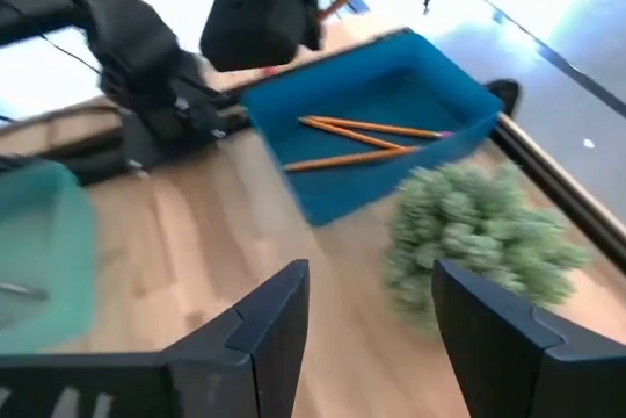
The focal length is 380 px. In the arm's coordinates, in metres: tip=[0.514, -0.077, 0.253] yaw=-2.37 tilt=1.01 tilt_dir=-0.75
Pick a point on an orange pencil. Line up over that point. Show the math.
Orange pencil: pixel (364, 157)
Where the gripper would land: (378, 417)
Offset right in the picture ≈ 0.000 m
Offset up in the picture ≈ 0.281 m
Picture right, in the arm's axes = (cos(yaw), sin(yaw)) = (cos(-2.37), sin(-2.37)) = (-0.717, -0.697)
Picture up, in the arm's axes = (-sin(yaw), cos(yaw)) = (0.697, -0.717)
Move = offset right × picture right + offset up × picture up = 0.000 × (-0.717, -0.697) + 0.281 × (0.697, -0.717) = (0.196, -0.201) m
Target = tip + move = (0.514, -0.077) + (0.196, -0.201) = (0.710, -0.278) m
Length of the move = √(0.196² + (-0.201)²) = 0.281 m
Already lined up (within 0.02 m)? 0.281 ≥ 0.02, so no
